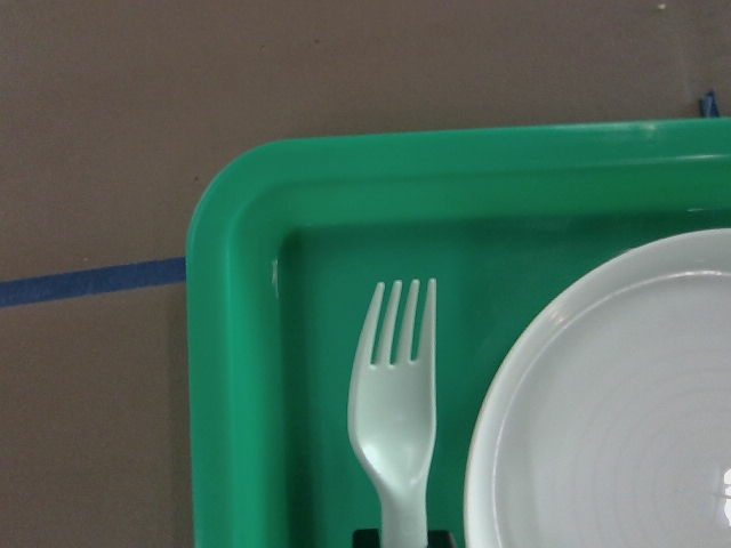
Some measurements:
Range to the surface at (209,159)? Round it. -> Looks like 21 centimetres.
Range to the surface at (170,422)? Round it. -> Looks like 20 centimetres.
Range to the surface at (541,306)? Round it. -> Looks like 20 centimetres.
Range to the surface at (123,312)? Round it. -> Looks like 20 centimetres.
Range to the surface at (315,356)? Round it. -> Looks like 20 centimetres.
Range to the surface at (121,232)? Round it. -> Looks like 20 centimetres.
